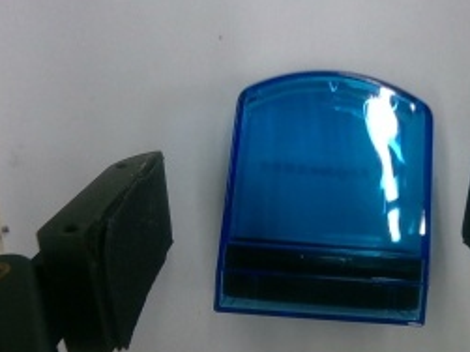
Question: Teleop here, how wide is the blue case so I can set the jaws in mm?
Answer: 49 mm

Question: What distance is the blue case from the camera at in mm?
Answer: 98 mm

